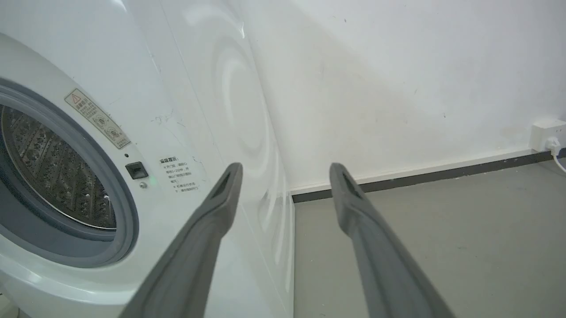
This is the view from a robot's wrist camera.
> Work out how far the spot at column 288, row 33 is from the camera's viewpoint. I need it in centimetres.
64 cm
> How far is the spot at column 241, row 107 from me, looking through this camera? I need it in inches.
17 in
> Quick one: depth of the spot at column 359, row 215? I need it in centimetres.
8 cm
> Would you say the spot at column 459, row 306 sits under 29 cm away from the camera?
no
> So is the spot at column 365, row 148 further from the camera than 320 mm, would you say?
yes
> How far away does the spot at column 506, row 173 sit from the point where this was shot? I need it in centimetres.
74 cm
